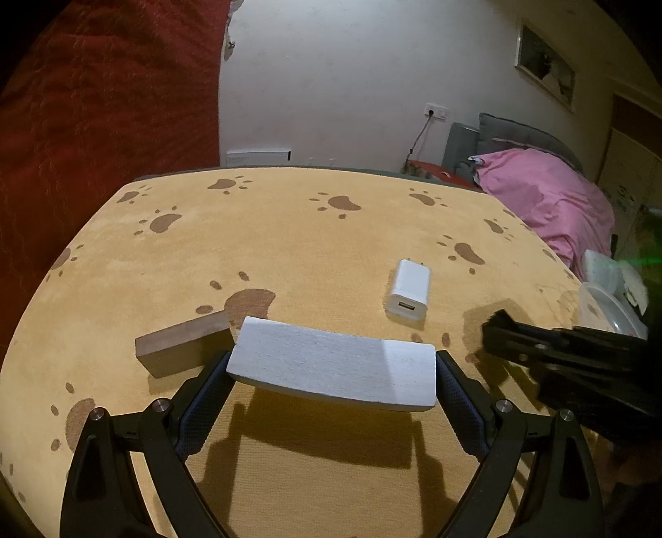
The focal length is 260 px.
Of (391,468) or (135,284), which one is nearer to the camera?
(391,468)

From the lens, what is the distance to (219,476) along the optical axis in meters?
0.09

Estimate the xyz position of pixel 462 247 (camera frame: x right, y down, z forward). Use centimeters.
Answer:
(15.7, -4.0, 27.9)

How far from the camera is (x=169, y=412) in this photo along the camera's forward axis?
0.207 ft

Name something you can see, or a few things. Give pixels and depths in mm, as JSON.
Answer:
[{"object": "yellow paw-print cloth", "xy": [331, 240], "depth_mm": 247}]

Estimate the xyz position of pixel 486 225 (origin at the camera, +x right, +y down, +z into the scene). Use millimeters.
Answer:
(246, -89, 348)

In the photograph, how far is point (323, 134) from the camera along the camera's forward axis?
1394 millimetres

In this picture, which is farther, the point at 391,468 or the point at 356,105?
the point at 356,105

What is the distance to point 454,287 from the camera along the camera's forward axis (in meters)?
0.22

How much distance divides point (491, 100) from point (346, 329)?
2146mm

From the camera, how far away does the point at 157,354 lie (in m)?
0.11

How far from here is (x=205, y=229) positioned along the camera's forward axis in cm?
23.8

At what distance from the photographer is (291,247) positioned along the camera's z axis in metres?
0.23

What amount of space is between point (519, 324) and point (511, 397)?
0.182ft

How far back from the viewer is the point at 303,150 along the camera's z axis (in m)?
1.44

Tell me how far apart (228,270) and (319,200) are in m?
0.16

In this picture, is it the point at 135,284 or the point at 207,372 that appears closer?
the point at 207,372

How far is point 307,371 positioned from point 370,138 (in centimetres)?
167.0
